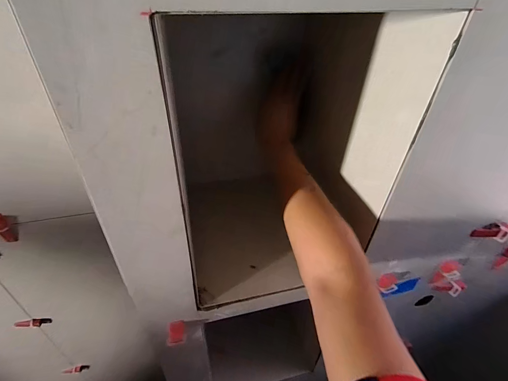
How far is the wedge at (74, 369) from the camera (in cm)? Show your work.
Edge pixels: (63, 373), (89, 365)
Actual span ≈ 10.3 cm
Span in the image = √((89 - 63)² + (373 - 365)²) = 27 px
Focal length ≈ 260 px
Distance from the camera = focal length × actual span / span in the image = 260 × 10.3 / 27 = 99.2 cm
